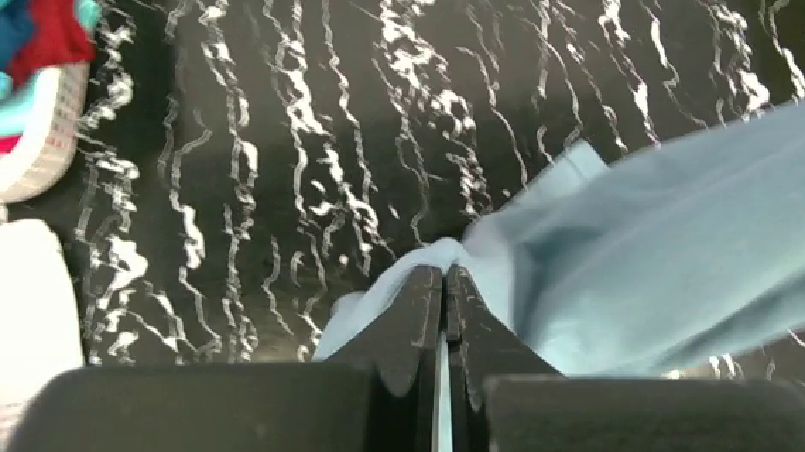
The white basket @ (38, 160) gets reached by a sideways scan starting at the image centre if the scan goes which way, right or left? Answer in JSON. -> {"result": "left"}
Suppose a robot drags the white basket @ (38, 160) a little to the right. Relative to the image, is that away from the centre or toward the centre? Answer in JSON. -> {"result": "toward the centre"}
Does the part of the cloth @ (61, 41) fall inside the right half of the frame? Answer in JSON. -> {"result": "no"}
